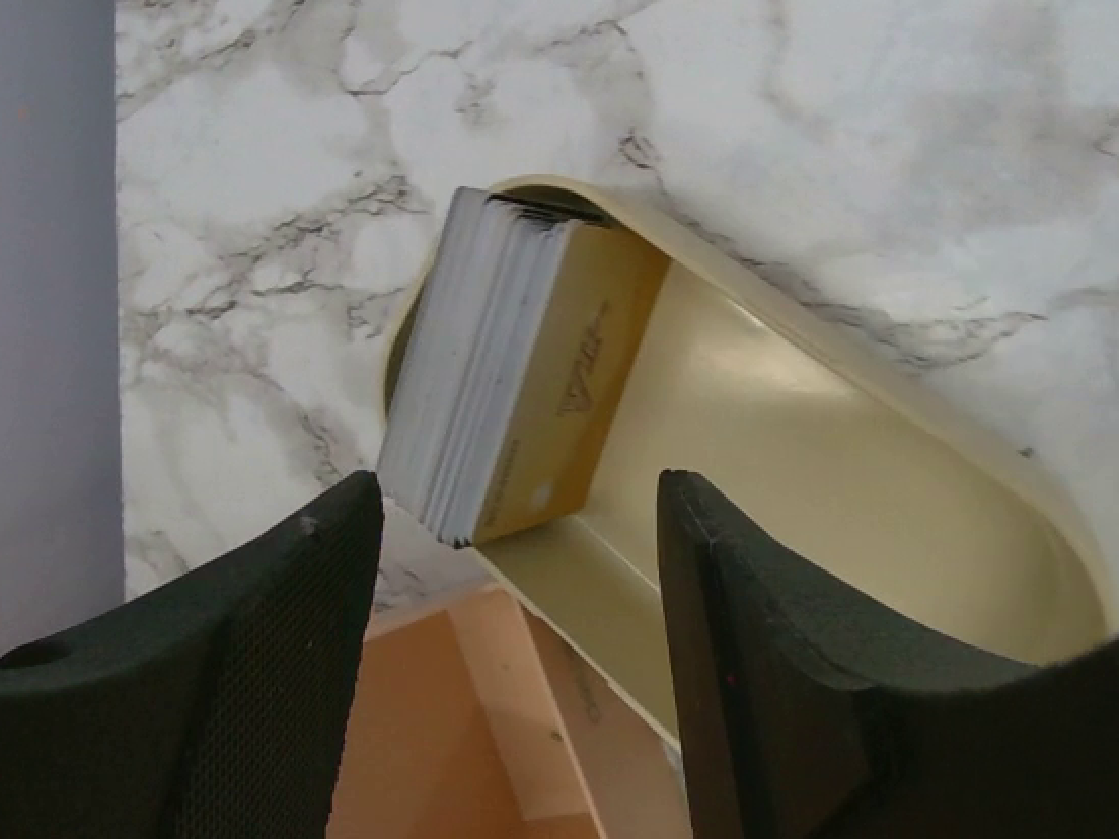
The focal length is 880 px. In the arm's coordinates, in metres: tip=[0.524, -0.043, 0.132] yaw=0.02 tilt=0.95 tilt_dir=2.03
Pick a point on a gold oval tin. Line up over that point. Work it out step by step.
Gold oval tin: at (830, 471)
Spot straight below the gripper: (731, 429)
Offset right in the image ~ 0.027 m
Offset up in the image ~ -0.011 m
Image right, in the arm's axes = (cos(yaw), sin(yaw)) = (cos(0.02), sin(0.02)) = (1.000, 0.020)
Image up, in the arm's axes = (-sin(yaw), cos(yaw)) = (-0.020, 1.000)
Move = offset right * image right + offset up * image up = 0.027 * (1.000, 0.020) + (-0.011) * (-0.020, 1.000) = (0.027, -0.010) m
Goal = tip + move = (0.524, -0.043) + (0.027, -0.010) = (0.551, -0.053) m
Length of the move = sqrt(0.027**2 + (-0.010)**2) = 0.029 m
Lined up before the move (within 0.02 m)? 0.029 >= 0.02, so no
